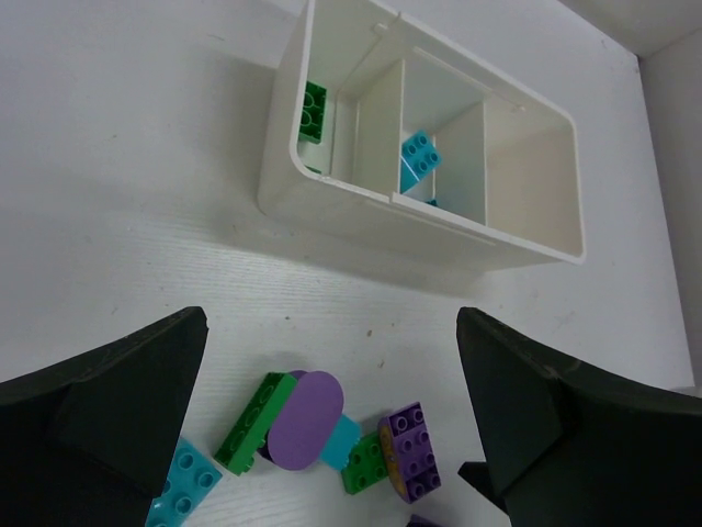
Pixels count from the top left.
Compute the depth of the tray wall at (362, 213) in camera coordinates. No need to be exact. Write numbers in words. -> eleven inches
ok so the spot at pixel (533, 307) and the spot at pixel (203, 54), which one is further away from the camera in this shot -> the spot at pixel (533, 307)
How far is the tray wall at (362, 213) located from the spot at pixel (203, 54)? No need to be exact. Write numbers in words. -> seven inches
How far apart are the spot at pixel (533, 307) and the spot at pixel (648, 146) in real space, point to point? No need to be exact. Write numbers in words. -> seventeen inches
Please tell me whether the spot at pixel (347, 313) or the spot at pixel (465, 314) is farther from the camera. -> the spot at pixel (347, 313)
